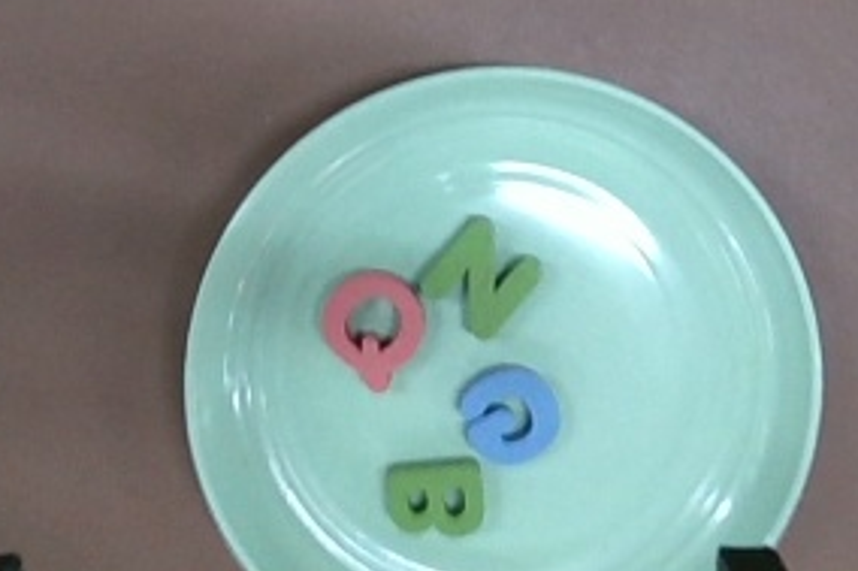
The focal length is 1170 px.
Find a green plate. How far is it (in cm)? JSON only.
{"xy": [666, 327], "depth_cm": 38.1}
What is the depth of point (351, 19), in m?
0.38
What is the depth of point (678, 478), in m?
0.38
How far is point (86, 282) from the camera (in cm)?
38.3
